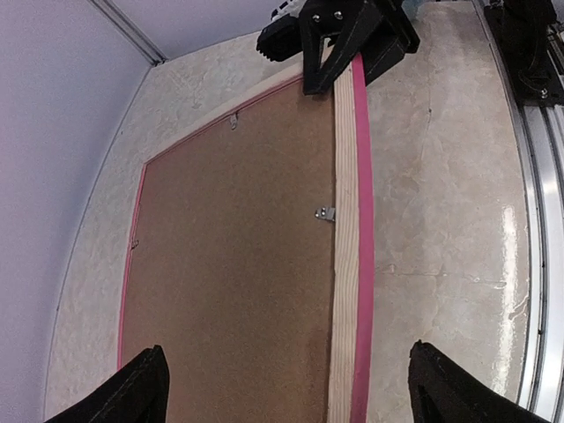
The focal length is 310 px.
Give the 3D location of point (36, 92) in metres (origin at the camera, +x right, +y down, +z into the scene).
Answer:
(-0.486, -0.235, 0.447)

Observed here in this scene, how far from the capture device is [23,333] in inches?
16.75

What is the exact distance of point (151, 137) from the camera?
0.526 m

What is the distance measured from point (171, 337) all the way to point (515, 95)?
0.435 meters

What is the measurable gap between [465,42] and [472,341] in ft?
1.202

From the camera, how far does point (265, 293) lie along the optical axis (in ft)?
0.608

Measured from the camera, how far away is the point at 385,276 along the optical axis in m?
0.272

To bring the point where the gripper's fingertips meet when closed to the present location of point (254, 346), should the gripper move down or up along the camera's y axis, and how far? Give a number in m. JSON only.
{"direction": "down", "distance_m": 0.032}

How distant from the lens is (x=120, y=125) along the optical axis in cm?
62.5

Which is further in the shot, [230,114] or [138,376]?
[230,114]

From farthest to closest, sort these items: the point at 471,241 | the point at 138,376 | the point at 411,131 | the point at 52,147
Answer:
the point at 52,147 → the point at 411,131 → the point at 471,241 → the point at 138,376

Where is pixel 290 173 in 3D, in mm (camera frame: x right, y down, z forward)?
(5, -25, 202)

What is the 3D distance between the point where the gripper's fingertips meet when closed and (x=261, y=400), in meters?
0.092

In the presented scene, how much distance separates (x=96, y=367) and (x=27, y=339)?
8.70 inches

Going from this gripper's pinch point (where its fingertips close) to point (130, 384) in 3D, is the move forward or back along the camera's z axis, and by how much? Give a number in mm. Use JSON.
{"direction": "back", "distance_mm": 25}

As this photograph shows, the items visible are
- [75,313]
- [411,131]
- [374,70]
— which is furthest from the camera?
[75,313]

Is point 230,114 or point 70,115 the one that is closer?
point 230,114

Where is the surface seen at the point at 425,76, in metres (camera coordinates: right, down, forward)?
(0.176, -0.168, 0.334)

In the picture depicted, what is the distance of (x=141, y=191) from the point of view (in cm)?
39.0

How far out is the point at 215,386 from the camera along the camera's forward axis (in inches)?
7.51

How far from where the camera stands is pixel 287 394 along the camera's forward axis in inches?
5.95

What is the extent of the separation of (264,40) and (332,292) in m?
0.235

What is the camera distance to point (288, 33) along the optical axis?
0.251 metres

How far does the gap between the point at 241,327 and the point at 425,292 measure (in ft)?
0.538

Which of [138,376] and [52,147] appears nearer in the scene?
[138,376]

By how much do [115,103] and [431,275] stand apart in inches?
28.12

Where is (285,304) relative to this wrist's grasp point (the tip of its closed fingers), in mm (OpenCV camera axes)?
(0, 2, 78)
